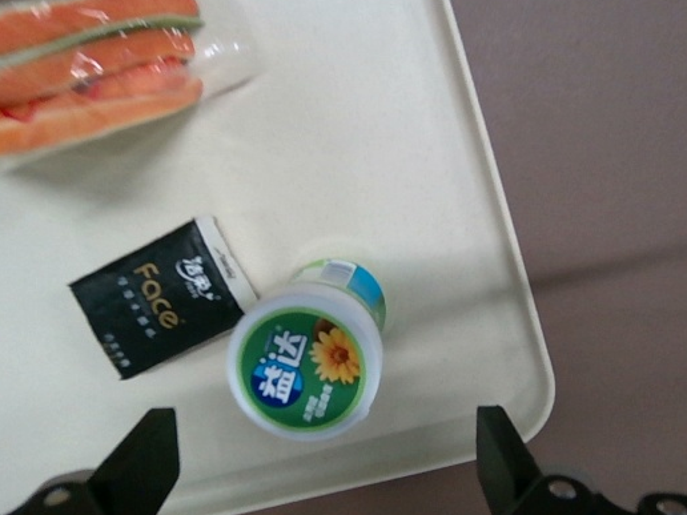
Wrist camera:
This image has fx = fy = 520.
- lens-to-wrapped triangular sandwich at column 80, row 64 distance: 7.3 in
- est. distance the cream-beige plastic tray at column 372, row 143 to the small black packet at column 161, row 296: 4.8 in
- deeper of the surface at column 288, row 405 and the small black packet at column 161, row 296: The small black packet at column 161, row 296
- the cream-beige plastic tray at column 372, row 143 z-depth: 9.6 in
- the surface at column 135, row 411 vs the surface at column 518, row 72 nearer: The surface at column 518, row 72
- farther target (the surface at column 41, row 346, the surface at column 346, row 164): The surface at column 41, row 346
